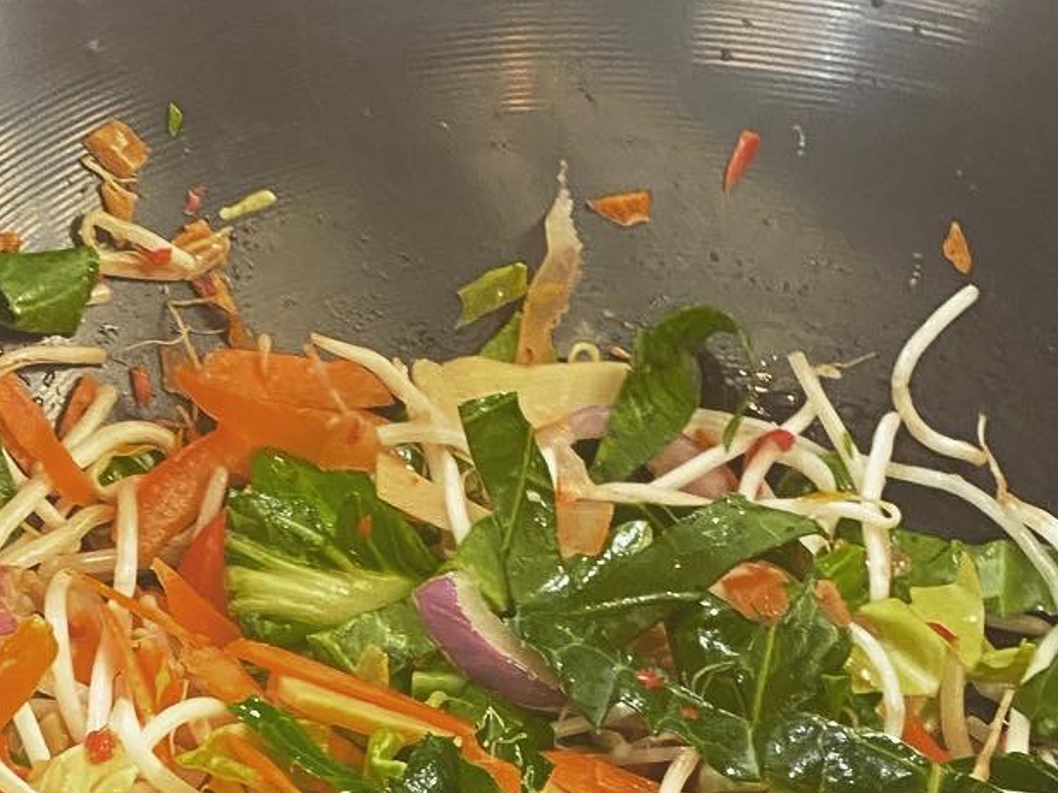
depth to the red onion slice ... 0.67 m
